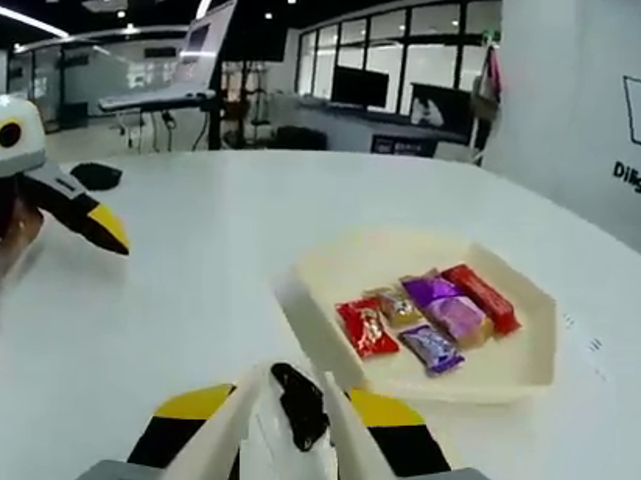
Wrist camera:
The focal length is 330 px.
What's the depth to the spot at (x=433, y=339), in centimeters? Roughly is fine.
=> It's roughly 20 centimeters from the lens.
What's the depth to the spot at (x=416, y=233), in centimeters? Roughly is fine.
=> It's roughly 32 centimeters from the lens.
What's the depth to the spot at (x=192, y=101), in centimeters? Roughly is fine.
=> It's roughly 66 centimeters from the lens.
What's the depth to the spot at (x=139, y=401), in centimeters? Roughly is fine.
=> It's roughly 14 centimeters from the lens.
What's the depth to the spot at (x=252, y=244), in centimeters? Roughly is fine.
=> It's roughly 31 centimeters from the lens.
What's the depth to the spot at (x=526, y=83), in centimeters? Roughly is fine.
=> It's roughly 192 centimeters from the lens.
